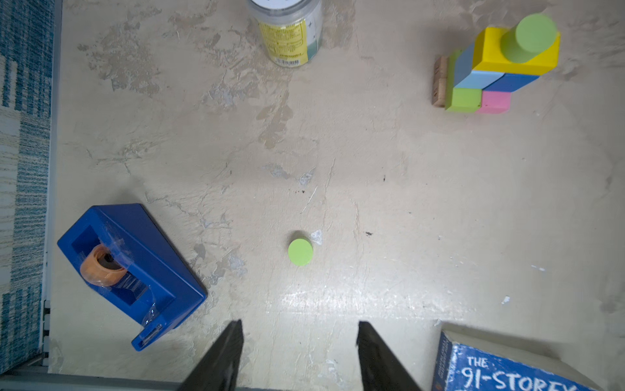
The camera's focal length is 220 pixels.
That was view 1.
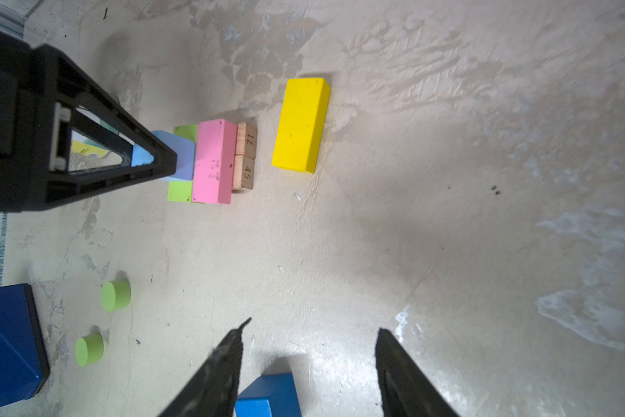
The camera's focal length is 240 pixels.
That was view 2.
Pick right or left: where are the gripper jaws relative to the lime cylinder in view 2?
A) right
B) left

A)

